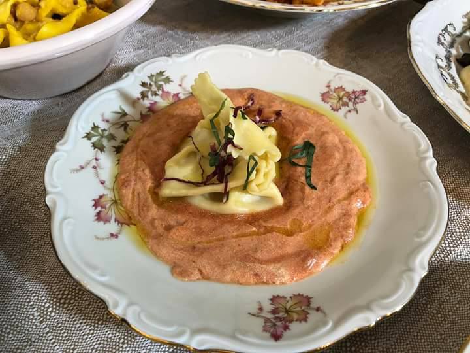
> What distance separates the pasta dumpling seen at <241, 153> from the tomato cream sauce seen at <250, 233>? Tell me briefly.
Around 5.0 centimeters, point to point.
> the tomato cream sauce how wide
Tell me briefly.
Maybe 14.4 centimeters.
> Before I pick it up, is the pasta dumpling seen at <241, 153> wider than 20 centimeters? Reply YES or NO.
NO
